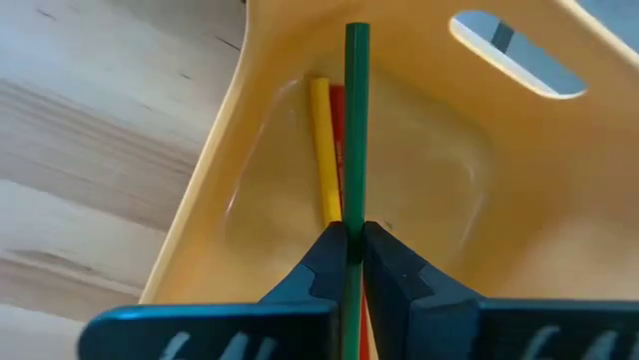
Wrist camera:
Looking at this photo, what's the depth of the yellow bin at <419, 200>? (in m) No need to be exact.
Roughly 0.16 metres

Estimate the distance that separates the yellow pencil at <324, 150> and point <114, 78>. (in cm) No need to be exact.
Roughly 9 centimetres

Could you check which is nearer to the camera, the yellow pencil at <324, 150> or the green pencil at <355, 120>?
The green pencil

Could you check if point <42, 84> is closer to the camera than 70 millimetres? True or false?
False

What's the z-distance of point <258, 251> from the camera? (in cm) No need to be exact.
Roughly 14 centimetres

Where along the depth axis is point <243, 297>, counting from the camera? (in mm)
Roughly 144 millimetres

